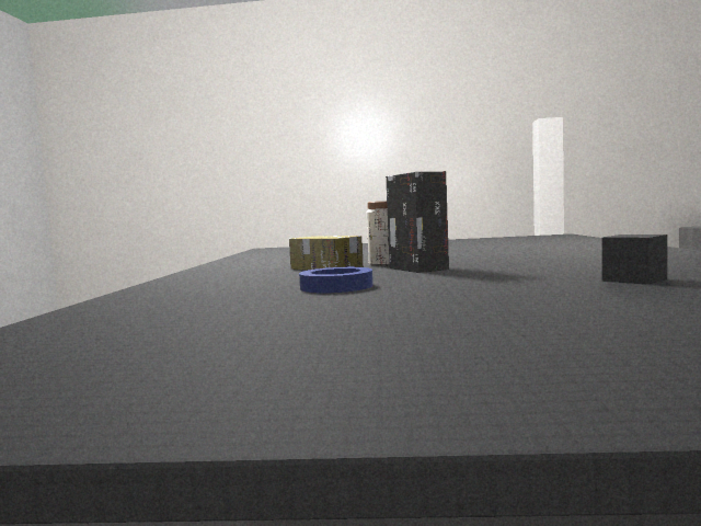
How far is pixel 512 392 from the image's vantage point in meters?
0.322

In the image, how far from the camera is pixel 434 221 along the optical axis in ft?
3.067

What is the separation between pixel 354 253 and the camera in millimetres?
1035

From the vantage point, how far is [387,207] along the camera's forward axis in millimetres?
1004

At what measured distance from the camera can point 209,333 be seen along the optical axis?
0.527 metres

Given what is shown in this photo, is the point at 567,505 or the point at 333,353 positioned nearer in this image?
the point at 567,505

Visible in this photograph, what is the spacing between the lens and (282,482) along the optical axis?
0.816ft

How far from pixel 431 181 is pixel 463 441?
0.710 metres

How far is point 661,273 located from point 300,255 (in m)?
0.628

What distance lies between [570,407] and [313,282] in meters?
0.498

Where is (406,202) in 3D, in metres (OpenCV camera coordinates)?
(0.100, -0.108, 0.941)

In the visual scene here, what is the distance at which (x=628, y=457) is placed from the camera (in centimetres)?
23.9

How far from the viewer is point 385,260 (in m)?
1.049

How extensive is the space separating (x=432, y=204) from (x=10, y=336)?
0.648 metres

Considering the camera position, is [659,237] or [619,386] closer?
[619,386]

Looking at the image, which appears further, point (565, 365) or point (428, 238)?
point (428, 238)

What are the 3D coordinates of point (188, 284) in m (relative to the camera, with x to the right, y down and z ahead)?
(-0.282, 0.037, 0.930)
